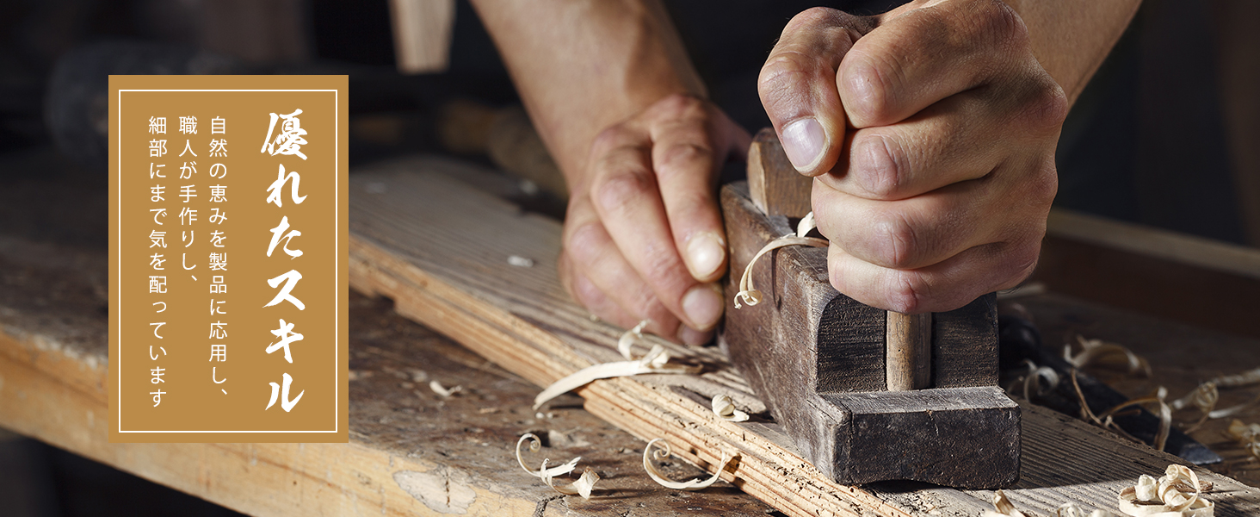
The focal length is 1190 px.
Input: Could you check which is nearer to the camera, the wooden hand plane at (860, 356) or the curled wood shaving at (614, 370)? Answer in a sentence.
Output: I'd say the wooden hand plane.
